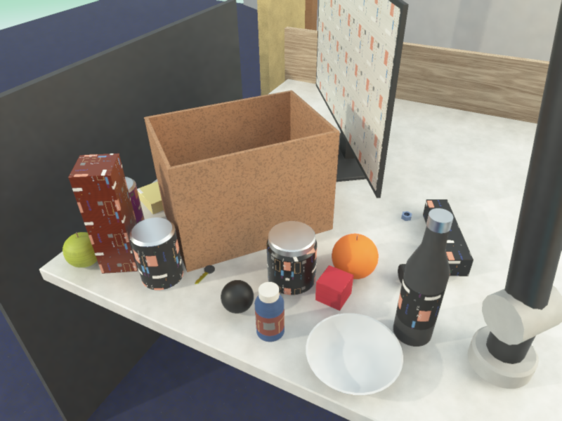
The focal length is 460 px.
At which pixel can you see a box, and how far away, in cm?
(105, 210), 75.5 cm

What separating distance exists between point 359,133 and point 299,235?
312mm

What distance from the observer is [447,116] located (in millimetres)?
1334

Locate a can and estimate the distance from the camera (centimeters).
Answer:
[157,253], 74.9 centimeters

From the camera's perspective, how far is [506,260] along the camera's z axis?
853 mm

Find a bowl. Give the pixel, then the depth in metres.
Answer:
(354, 353), 0.691 metres

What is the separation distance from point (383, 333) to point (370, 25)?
1.747 ft

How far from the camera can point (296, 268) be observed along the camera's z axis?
2.451 feet

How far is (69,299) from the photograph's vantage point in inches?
47.89

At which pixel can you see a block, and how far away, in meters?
(334, 288), 0.742 meters

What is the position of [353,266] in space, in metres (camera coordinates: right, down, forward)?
(0.122, 0.095, 0.775)

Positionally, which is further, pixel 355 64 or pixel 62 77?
pixel 62 77

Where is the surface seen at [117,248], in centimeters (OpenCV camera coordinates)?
(-28.5, 6.6, 80.5)

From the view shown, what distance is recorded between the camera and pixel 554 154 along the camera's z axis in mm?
481

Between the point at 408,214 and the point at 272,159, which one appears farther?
the point at 408,214

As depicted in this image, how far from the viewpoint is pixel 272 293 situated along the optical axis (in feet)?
2.20

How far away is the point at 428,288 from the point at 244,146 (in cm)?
50.1

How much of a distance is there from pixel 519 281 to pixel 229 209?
0.46 meters

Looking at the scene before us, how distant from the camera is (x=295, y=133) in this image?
971 millimetres

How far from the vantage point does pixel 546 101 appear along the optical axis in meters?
0.47
